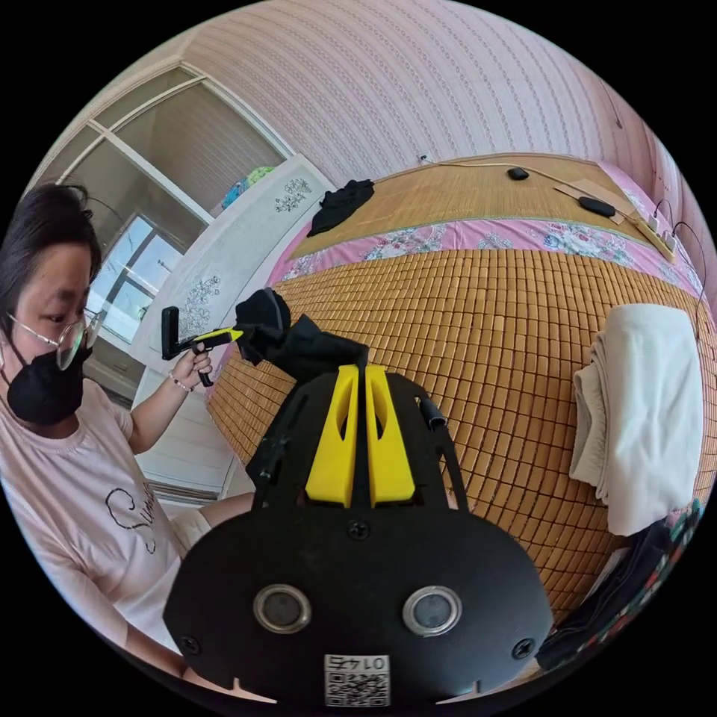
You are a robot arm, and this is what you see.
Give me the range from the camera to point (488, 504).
roughly 30.6 centimetres
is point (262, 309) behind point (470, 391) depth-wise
yes
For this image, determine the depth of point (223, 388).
roughly 109.8 centimetres
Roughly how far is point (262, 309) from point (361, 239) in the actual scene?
roughly 63.3 centimetres
